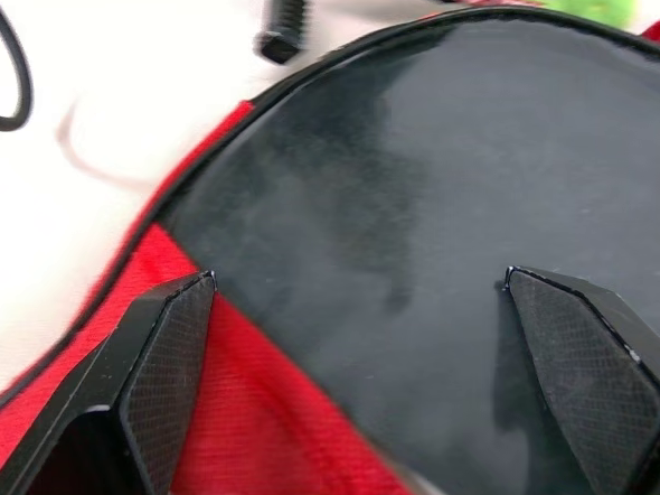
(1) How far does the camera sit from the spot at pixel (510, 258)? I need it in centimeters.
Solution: around 11.3 centimetres
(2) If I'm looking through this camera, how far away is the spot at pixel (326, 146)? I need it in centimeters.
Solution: around 13.0 centimetres
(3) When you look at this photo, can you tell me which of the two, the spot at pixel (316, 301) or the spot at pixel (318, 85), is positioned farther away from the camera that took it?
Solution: the spot at pixel (318, 85)
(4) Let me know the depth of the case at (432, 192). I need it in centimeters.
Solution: around 12.3 centimetres
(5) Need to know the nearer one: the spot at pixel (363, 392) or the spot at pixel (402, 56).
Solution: the spot at pixel (363, 392)
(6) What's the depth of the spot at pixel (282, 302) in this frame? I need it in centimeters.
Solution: around 10.7 centimetres
